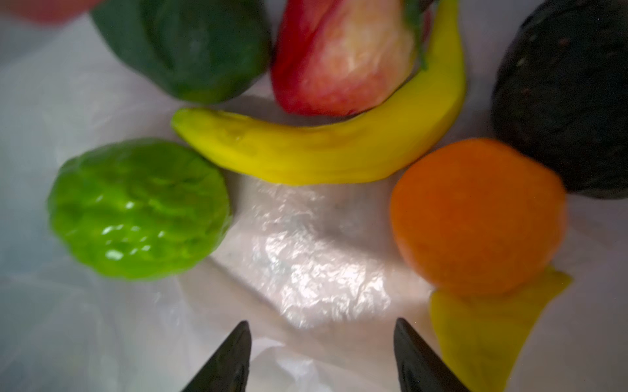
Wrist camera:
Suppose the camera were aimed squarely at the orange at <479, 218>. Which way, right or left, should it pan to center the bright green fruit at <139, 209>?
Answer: left
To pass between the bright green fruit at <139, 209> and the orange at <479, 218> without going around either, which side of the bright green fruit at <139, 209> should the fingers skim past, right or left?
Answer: right
